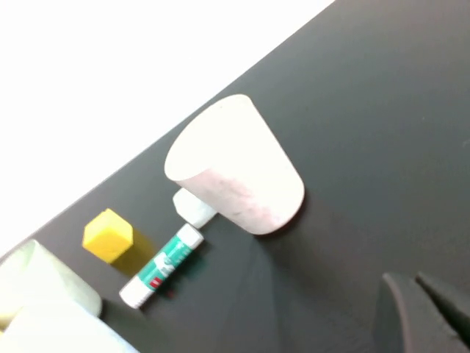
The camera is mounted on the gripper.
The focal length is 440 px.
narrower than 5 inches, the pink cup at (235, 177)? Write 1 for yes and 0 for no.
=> 1
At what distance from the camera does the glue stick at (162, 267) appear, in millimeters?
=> 342 millimeters.
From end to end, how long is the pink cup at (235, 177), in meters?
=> 0.096 meters.
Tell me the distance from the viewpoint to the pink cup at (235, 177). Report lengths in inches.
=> 10.0 inches.
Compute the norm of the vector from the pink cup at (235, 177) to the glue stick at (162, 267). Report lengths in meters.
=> 0.124 meters.
